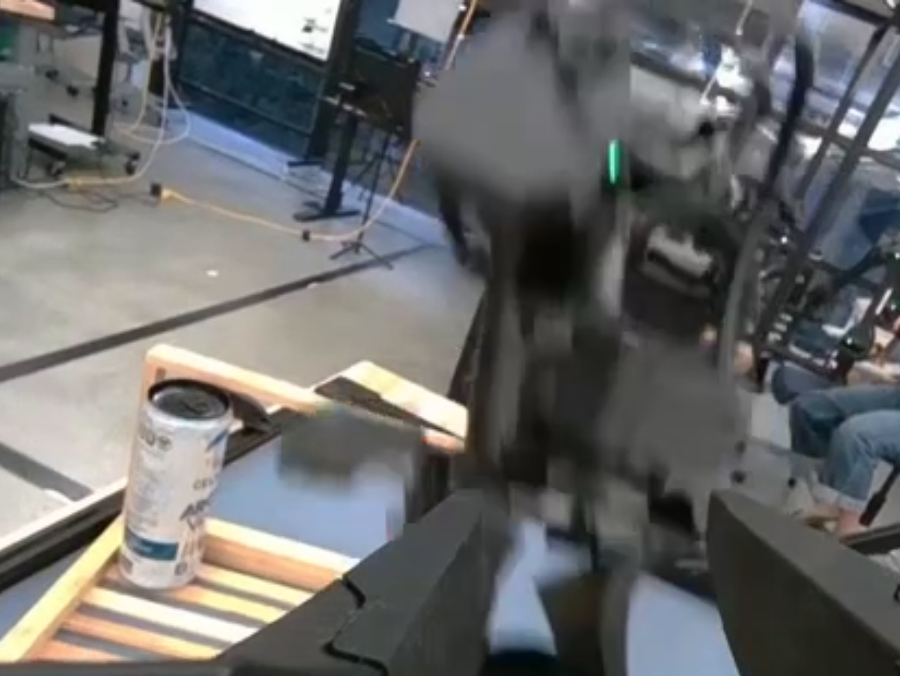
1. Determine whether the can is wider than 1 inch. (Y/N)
Y
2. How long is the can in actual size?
6.0 inches
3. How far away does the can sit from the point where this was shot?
19.1 inches
